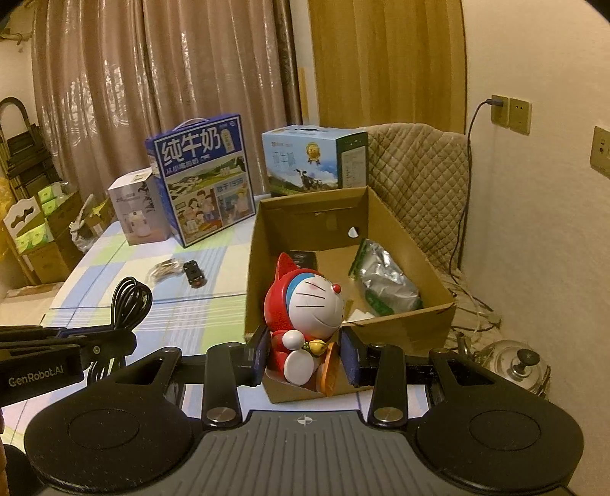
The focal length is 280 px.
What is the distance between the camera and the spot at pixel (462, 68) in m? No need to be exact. roughly 0.66 m
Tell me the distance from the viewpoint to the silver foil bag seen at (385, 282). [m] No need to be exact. roughly 0.39 m
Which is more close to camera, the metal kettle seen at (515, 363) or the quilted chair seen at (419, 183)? the metal kettle
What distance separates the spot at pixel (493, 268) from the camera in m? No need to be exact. roughly 0.78 m
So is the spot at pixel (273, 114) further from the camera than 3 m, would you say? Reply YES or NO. NO
